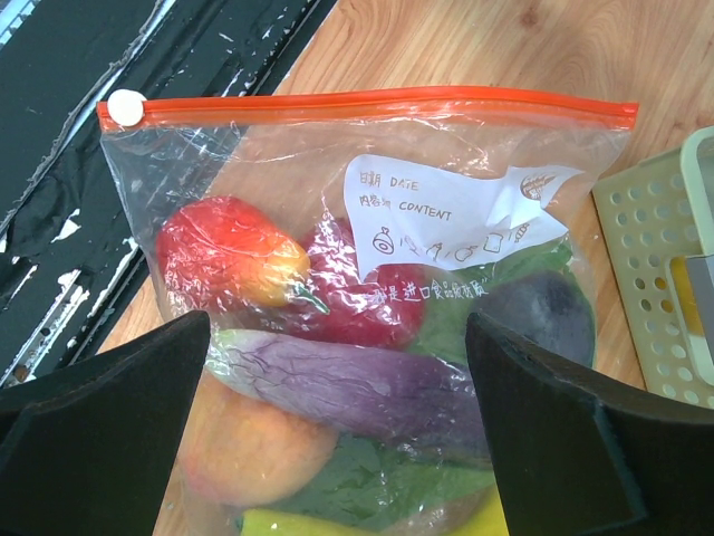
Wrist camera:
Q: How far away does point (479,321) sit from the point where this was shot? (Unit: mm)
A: 137 millimeters.
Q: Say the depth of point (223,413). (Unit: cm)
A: 18.8 centimeters.
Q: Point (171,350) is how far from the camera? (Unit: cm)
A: 11.9 centimeters.
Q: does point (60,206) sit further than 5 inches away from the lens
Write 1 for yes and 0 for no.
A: 1
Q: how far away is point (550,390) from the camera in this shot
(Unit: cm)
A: 8.6 centimeters.
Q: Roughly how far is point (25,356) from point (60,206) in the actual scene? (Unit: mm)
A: 83 millimeters.
